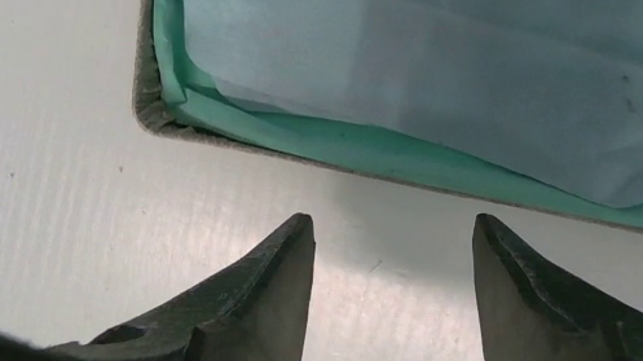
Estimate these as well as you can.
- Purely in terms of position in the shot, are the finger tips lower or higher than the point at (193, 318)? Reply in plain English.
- The finger tips are higher in the shot.
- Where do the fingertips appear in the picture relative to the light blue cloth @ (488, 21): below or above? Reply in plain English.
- In the picture, the fingertips are below the light blue cloth @ (488, 21).
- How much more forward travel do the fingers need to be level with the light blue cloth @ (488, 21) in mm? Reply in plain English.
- The light blue cloth is 34 millimeters ahead.
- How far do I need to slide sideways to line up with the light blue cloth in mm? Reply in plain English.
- Roughly 24 millimeters right for the light blue cloth.
